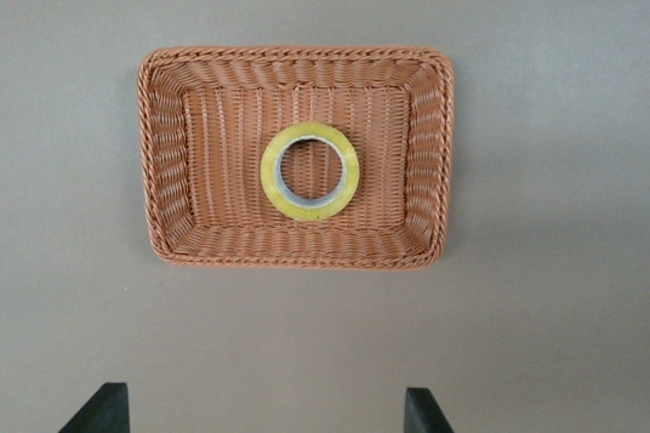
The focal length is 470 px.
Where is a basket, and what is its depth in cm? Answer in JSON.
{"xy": [214, 102], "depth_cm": 57.2}
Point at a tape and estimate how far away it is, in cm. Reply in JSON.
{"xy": [302, 209], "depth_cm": 54.8}
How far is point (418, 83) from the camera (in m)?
0.534
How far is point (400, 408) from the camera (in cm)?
65.4
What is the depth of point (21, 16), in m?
0.564
